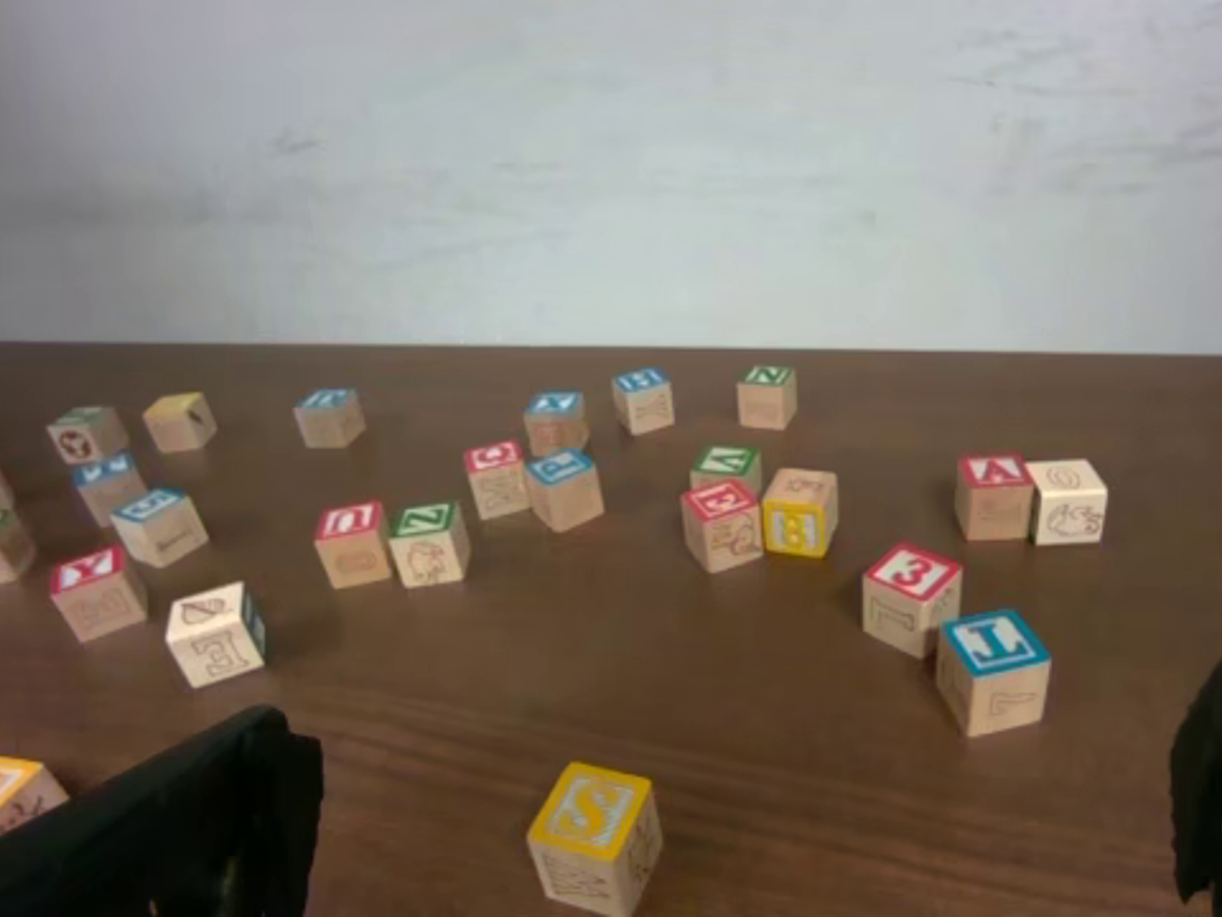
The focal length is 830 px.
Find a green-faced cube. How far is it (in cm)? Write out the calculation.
Position in the image: (426, 536)
Endpoints: (424, 505), (435, 581)
Apparent size = sqrt((435 - 424)^2 + (581 - 505)^2) = 77 px
Actual size ≈ 3.9 cm
Depth = focal length * actual size / apparent size = 830 * 3.9 / 77 = 42.0 cm
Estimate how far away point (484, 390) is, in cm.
62.3
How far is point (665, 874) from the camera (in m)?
0.268
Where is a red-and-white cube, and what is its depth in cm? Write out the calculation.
Position in the image: (912, 582)
Endpoints: (887, 643), (931, 554)
Apparent size = sqrt((931 - 887)^2 + (643 - 554)^2) = 99 px
Actual size ≈ 4.1 cm
Depth = focal length * actual size / apparent size = 830 * 4.1 / 99 = 34.4 cm
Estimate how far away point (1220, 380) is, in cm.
52.7
